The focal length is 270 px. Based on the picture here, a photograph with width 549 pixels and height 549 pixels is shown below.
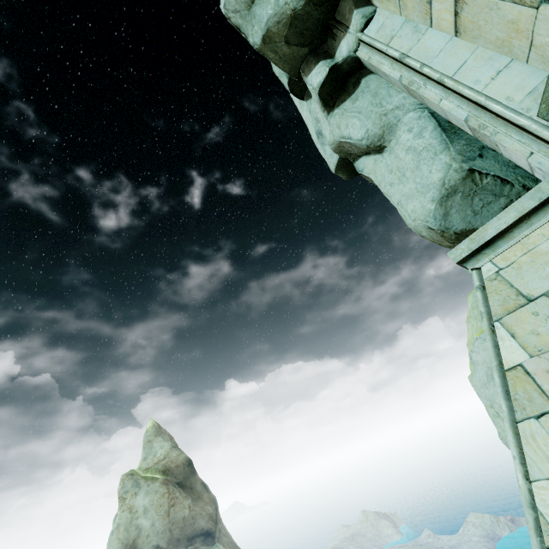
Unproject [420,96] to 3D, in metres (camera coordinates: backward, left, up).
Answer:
(-4.09, -2.18, 2.65)

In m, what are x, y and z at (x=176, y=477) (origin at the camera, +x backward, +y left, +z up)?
(-36.19, 12.95, -26.74)

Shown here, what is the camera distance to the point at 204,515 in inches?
1324

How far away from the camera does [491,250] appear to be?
295 cm

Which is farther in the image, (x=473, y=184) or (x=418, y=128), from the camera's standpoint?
(x=418, y=128)

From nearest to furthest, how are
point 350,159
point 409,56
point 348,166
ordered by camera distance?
point 409,56 → point 350,159 → point 348,166

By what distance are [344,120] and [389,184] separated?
1783 mm

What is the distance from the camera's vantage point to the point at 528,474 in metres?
2.47

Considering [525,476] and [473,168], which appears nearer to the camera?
[525,476]

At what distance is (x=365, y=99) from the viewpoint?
553 cm

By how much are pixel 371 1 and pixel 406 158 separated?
2661 mm

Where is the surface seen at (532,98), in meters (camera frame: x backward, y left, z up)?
(-2.83, -2.65, 1.81)

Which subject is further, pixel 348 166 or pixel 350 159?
pixel 348 166

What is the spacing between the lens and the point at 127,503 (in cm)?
3291

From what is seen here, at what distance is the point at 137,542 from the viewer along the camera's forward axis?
99.0 ft

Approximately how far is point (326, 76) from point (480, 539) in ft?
252

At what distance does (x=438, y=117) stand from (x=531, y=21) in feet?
6.50

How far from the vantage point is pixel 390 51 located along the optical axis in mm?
4234

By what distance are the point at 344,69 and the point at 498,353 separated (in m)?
5.80

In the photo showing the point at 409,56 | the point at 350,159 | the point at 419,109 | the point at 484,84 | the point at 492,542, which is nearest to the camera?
the point at 484,84

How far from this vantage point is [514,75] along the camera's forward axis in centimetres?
298

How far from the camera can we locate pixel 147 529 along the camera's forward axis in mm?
30969

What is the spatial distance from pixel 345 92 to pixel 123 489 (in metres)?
46.1
